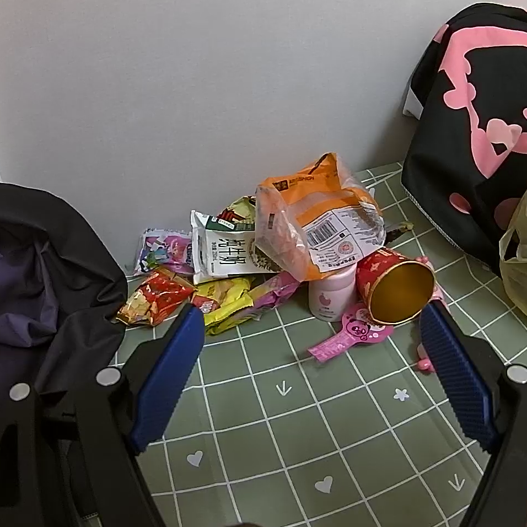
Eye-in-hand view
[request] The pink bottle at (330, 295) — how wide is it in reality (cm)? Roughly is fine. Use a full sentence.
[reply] Side to side, the width of the pink bottle at (330, 295) is about 5 cm.
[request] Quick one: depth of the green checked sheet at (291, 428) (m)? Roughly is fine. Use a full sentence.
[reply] The green checked sheet at (291, 428) is at a depth of 0.26 m.
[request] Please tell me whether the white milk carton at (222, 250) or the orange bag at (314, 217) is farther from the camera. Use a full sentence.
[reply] Comparing how far the white milk carton at (222, 250) and the orange bag at (314, 217) are from the camera, the farther is the white milk carton.
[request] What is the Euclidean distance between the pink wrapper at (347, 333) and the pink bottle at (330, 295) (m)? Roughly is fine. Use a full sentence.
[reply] Measured in 3D, the distance from the pink wrapper at (347, 333) to the pink bottle at (330, 295) is 0.04 m.
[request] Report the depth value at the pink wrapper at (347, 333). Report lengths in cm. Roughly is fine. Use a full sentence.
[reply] From where the picture was taken, the pink wrapper at (347, 333) is about 32 cm away.
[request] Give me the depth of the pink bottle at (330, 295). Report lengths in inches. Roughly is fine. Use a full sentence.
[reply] The distance between the lens and the pink bottle at (330, 295) is 13 in.
